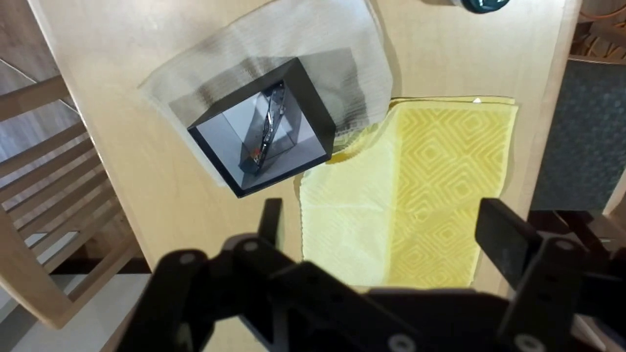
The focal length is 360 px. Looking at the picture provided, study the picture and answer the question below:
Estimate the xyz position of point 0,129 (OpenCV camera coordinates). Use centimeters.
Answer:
(-137.5, -20.7, 157.1)

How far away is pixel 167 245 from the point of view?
735mm

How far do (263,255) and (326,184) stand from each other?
1.655ft

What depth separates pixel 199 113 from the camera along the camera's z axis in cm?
56.8

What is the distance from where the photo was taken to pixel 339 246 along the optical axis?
685 millimetres

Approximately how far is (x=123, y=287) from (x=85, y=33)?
1.69 meters

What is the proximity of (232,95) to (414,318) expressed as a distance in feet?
1.62

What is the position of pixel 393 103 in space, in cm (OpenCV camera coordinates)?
(11.5, -10.8, 52.6)

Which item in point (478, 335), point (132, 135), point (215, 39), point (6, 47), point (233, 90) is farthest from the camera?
point (6, 47)

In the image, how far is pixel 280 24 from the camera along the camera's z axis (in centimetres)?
48.8

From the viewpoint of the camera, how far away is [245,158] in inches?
22.45

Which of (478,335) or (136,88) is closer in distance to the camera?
(478,335)

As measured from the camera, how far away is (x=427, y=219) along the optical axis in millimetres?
626

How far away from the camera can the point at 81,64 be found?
54.9 cm

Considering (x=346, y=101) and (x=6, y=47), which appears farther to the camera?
(x=6, y=47)

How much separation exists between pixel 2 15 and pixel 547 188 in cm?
193.4

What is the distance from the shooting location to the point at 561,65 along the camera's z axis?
0.49m

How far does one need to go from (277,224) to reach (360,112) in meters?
0.41

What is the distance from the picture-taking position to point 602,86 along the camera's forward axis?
2.453 ft

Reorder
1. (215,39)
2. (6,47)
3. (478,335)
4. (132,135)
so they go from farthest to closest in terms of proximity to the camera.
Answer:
(6,47) > (132,135) > (215,39) > (478,335)

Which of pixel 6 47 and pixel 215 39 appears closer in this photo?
pixel 215 39

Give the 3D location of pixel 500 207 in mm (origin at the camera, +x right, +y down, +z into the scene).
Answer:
(74, 12, 144)

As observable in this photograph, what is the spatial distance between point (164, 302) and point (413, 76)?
1.615 ft
